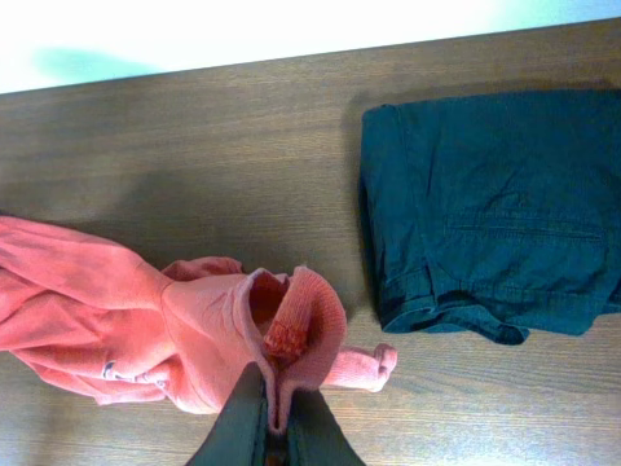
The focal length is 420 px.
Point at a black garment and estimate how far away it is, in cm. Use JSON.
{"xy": [520, 215], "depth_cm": 41.5}
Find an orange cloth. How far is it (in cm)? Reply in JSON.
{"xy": [130, 332], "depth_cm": 45.9}
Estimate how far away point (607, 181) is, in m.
0.411
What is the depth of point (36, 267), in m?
0.505
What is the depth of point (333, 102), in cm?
54.0
